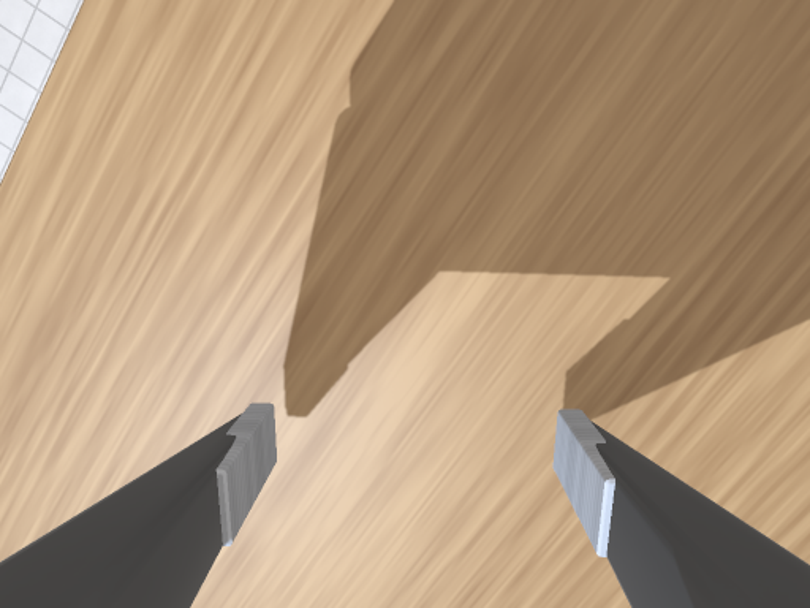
<question>Which way must you shift to be aligned with the point at (616,374): left or right?</question>
<answer>right</answer>
<question>In the wrist cam, what up/down offset separates the end effector's pointing axis from the point at (616,374)? I need it in cm.</question>
<answer>1.2 up</answer>
<question>The gripper should point straight at the point at (785,79). How far must it move in each in-plane direction? I need it in cm.</question>
<answer>8.1 to the right, 8.1 up</answer>
<question>How far is it, along the gripper's heading, from the fingertips to the point at (785,79)? I need it in cm.</question>
<answer>1.2</answer>
<question>In the gripper frame, how far must I translate up or down so I'm aligned with the point at (489,155)? I need it in cm.</question>
<answer>6.5 up</answer>
<question>Looking at the gripper, is the point at (489,155) off to its left or its right?</question>
<answer>right</answer>
<question>How much farther forward along the gripper's pointing direction is the point at (489,155) than the fingertips? I need it in cm.</question>
<answer>1.3</answer>
